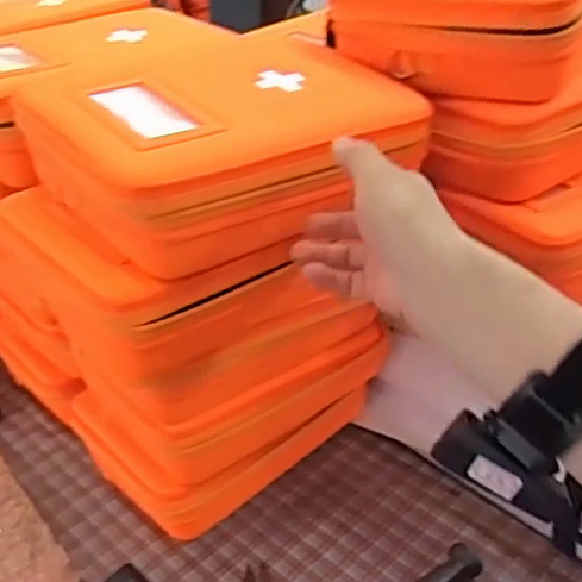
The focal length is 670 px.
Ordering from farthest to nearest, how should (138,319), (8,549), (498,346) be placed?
1. (8,549)
2. (138,319)
3. (498,346)

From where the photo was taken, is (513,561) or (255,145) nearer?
(255,145)

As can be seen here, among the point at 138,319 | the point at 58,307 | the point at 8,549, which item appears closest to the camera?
the point at 138,319

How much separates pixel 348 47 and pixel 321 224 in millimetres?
191

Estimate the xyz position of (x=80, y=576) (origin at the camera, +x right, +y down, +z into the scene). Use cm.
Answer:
(-18.4, 24.9, 53.7)

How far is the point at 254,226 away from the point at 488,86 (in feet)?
0.731

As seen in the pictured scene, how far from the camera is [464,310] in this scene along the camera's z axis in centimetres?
33.7

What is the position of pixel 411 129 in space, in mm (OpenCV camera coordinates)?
(84, -112, 517)

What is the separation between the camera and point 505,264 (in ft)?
1.084

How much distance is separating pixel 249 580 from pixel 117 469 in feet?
0.507

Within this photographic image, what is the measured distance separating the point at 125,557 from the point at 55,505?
98mm

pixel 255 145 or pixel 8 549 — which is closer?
pixel 255 145

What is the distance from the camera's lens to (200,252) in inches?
17.01

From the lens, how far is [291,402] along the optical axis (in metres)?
0.611

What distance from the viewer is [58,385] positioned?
661 millimetres

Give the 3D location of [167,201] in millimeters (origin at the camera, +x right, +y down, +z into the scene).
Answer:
(-76, -51, 410)

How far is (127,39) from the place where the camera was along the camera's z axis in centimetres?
63.9

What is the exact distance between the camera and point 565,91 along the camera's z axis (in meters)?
0.559

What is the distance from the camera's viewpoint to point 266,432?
60.1 centimetres

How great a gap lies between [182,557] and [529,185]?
41.9cm

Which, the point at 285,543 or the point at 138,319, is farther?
the point at 285,543

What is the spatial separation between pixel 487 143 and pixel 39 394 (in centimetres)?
48.9

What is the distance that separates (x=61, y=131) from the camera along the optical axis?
1.406 ft
